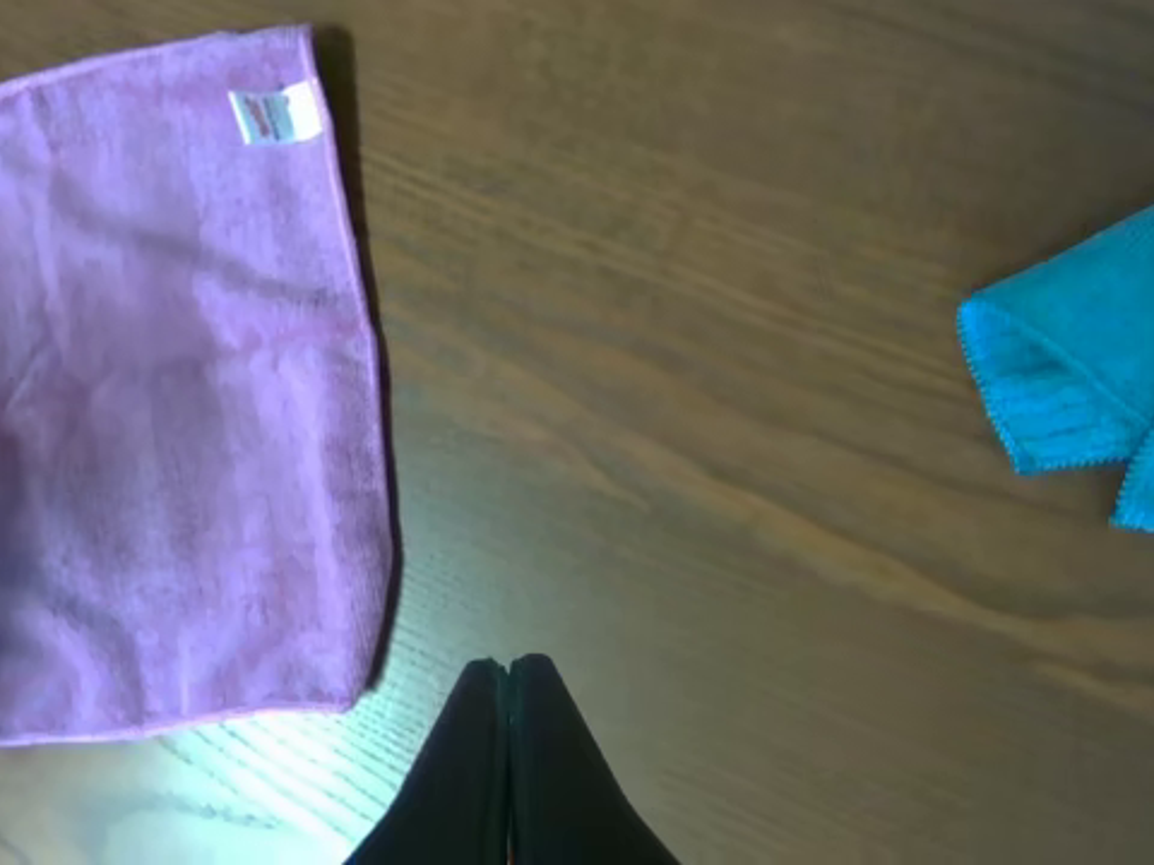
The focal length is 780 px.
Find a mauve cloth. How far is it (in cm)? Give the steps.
Pixel: (49, 275)
Edges: (12, 83), (136, 735)
Size in pixels = sqrt((136 - 12)^2 + (735 - 83)^2) = 664 px
Actual size: about 29.8 cm
Distance from the camera = focal length * actual size / size in pixels = 780 * 29.8 / 664 = 35.0 cm
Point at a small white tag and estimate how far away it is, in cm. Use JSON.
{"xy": [277, 116], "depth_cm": 32.5}
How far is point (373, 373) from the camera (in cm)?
31.3
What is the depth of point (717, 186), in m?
0.29
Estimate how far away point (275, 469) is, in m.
0.32
